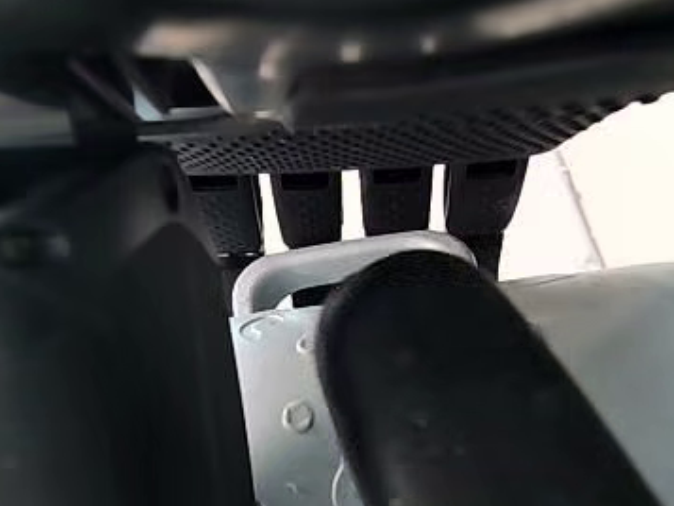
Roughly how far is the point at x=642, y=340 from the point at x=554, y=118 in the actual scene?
Roughly 31 mm
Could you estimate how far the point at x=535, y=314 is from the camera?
Roughly 73 mm
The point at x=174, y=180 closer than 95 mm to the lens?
Yes
